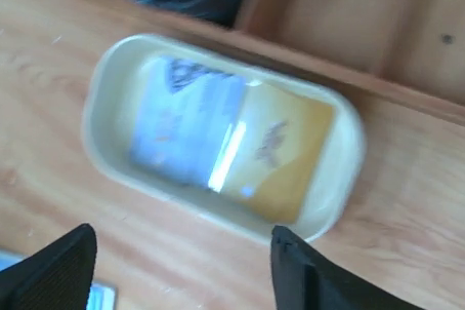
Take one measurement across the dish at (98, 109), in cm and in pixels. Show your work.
Physical span ≈ 11.0 cm
Edge pixels: (197, 213), (245, 63)
Span in pixels = √((245 − 197)² + (213 − 63)²) = 157 px
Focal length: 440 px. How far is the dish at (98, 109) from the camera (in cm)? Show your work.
Distance = focal length × physical span ÷ span in pixels = 440 × 11.0 ÷ 157 = 30.8 cm
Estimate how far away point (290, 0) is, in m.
0.30
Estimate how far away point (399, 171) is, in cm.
29.2
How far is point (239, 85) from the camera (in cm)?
31.7
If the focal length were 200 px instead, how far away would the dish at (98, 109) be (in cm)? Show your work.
Distance = focal length × physical span ÷ span in pixels = 200 × 11.0 ÷ 157 = 14.0 cm
